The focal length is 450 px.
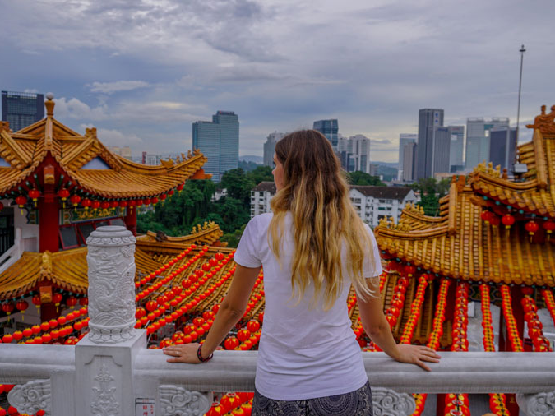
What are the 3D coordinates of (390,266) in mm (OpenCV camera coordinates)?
(1678, 869, 6686)

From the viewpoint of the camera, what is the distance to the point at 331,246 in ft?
5.40

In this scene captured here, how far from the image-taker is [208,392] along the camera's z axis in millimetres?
2347

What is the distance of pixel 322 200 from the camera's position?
65.9 inches

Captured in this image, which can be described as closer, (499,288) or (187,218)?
(499,288)

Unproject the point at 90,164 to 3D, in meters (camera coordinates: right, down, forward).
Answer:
(-3.77, -0.88, 9.16)

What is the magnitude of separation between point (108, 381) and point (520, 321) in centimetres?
673

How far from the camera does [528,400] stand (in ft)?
8.00

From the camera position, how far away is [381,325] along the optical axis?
2064 millimetres

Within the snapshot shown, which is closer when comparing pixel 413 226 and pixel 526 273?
pixel 526 273

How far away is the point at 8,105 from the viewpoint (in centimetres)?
1578

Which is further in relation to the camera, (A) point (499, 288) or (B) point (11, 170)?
(B) point (11, 170)

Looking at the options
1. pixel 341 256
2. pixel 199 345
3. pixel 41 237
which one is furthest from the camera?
pixel 41 237

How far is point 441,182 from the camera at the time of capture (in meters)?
53.2

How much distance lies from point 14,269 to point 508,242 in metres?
8.19

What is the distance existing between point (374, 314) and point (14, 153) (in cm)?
834

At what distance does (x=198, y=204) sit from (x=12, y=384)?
3480cm

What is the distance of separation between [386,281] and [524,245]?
222 cm

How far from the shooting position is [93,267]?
2.29m

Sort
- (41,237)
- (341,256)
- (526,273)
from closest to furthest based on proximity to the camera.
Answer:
1. (341,256)
2. (526,273)
3. (41,237)

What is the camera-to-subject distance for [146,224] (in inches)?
1322

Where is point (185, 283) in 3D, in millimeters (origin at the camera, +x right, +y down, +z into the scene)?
(-1387, 1135, 6862)

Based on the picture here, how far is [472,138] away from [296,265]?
3353 inches
